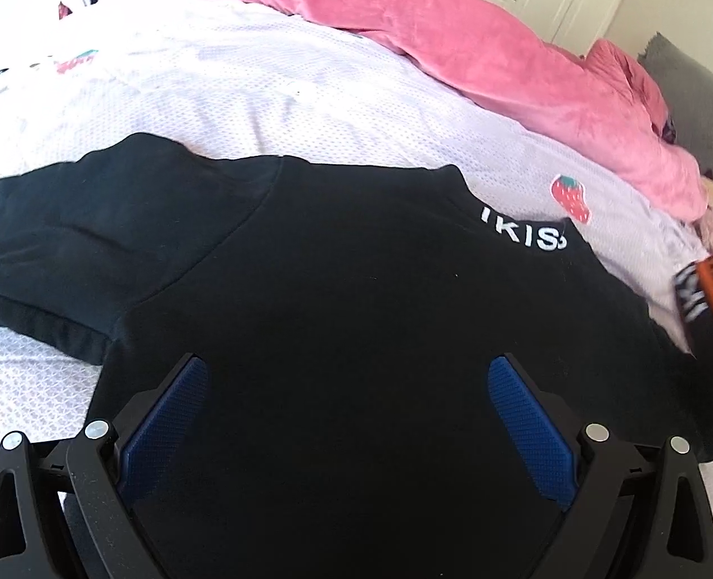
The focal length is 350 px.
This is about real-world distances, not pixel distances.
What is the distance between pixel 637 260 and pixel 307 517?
42.7 cm

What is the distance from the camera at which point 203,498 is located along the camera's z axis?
10.1 cm

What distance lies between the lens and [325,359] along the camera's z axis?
14.9 centimetres

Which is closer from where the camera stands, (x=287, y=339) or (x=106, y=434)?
(x=106, y=434)

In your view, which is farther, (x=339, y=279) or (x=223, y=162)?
(x=223, y=162)

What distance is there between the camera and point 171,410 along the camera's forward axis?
8.4 cm

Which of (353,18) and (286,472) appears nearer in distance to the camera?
(286,472)

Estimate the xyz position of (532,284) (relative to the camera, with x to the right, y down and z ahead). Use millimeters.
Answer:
(125, -1, 224)

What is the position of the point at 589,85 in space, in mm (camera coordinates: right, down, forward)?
(362, -301, 371)

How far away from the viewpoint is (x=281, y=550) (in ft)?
0.329

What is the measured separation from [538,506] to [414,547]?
7.4cm

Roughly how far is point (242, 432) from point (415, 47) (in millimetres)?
506

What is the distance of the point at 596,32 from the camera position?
5.377ft

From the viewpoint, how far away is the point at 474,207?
24.9 cm

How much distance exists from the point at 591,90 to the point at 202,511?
620 mm

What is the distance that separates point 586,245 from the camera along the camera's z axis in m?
0.271

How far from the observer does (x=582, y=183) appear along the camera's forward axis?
357mm

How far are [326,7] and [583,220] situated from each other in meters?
0.492

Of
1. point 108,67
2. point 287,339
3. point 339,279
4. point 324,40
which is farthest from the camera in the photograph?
point 324,40

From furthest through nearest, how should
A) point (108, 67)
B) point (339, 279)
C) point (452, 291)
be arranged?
point (108, 67), point (452, 291), point (339, 279)

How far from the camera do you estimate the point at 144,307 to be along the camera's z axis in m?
0.126

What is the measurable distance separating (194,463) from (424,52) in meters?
0.517

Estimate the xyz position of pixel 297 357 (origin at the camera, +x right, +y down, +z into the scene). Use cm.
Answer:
(-2.5, 2.9, 14.5)
